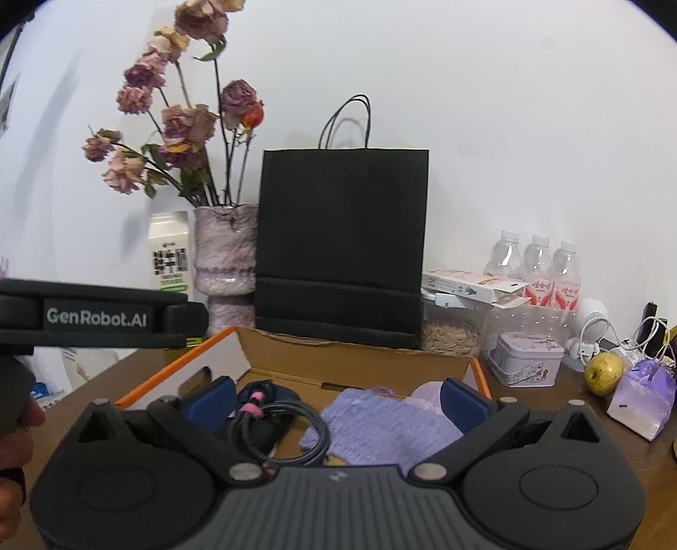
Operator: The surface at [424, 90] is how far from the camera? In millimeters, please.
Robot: approximately 445 mm
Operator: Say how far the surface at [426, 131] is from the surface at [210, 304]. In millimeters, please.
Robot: approximately 483 mm
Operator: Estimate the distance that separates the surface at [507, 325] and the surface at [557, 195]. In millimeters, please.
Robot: approximately 260 mm
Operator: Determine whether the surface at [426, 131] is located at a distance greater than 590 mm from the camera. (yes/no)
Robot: no
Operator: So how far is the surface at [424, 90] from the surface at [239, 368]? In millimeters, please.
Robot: approximately 550 mm
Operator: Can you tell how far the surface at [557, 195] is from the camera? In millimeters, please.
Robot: approximately 445 mm
